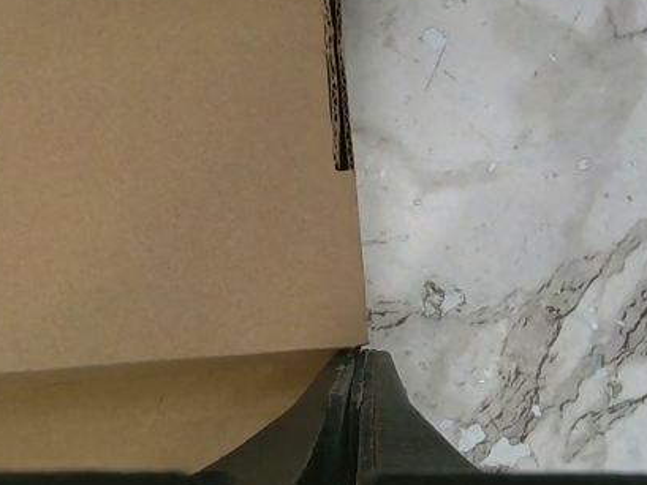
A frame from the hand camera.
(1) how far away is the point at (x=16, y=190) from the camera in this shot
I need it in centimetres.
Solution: 14.0
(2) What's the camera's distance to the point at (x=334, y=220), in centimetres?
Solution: 14.2
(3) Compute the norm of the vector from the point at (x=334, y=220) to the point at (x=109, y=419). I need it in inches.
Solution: 2.9
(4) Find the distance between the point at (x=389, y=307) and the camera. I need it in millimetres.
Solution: 171
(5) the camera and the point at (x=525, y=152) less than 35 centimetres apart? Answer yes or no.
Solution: Yes
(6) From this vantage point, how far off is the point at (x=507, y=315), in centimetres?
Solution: 17.2
